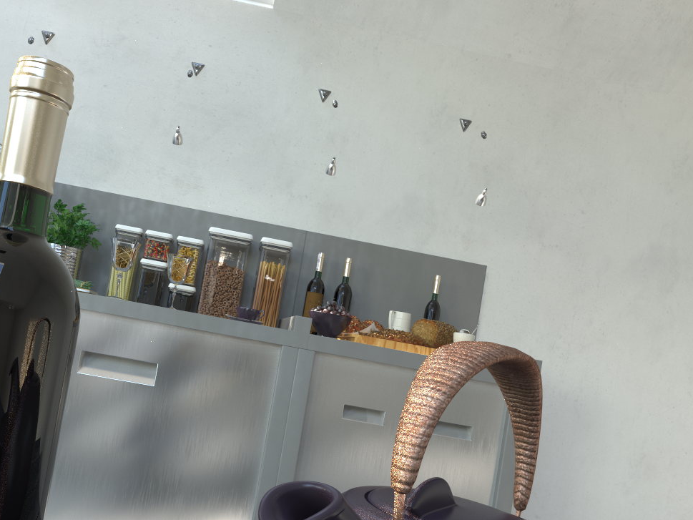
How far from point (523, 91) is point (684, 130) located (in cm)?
73

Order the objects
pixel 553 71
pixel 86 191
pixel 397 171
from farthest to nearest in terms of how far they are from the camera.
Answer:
pixel 553 71, pixel 397 171, pixel 86 191

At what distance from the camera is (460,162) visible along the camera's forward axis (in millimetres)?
2752

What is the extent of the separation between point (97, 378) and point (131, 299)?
540 millimetres

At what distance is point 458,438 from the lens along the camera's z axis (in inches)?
80.8

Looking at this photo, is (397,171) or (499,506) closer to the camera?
(499,506)

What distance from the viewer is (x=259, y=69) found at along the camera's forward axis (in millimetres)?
2626

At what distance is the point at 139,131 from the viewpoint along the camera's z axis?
8.19 ft

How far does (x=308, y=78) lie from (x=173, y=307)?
3.64 feet

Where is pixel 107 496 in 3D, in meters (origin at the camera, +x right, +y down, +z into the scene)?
(-0.74, 0.73, 1.80)

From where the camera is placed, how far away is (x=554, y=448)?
2.69 metres

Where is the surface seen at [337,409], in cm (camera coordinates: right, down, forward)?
(-3, 48, 198)

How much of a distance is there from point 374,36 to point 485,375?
4.92 ft

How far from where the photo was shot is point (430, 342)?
2.24m

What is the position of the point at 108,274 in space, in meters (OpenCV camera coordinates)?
(-0.94, 0.05, 2.39)

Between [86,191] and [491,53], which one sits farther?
[491,53]

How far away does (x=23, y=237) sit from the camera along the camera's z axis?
337 mm

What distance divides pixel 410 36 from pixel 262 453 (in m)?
1.84

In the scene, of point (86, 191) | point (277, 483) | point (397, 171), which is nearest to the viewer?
point (277, 483)

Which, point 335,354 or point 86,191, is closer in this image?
point 335,354

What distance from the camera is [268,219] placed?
2559 mm

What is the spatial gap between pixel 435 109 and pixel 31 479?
2.61 meters

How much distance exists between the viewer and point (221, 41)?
2.61 metres
